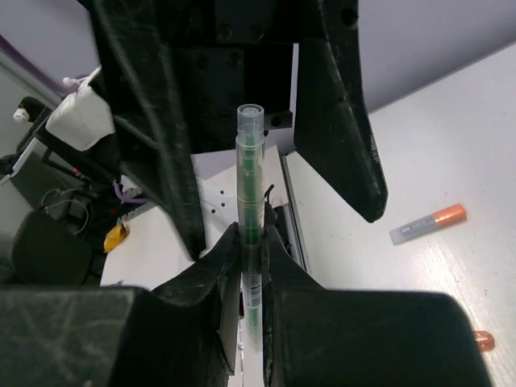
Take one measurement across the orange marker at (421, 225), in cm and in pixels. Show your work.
True span ~ 11.8 cm
Edge pixels: (391, 237), (464, 210)
Apparent span = sqrt((464 - 391)**2 + (237 - 210)**2) = 78 px
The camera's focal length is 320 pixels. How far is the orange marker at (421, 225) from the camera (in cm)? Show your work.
Distance = focal length * true span / apparent span = 320 * 11.8 / 78 = 48.4 cm
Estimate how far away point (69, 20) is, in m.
0.540
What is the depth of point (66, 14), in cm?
53.3
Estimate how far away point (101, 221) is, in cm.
256.4
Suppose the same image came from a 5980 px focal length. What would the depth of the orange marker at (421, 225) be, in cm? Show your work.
Distance = focal length * true span / apparent span = 5980 * 11.8 / 78 = 904.7 cm
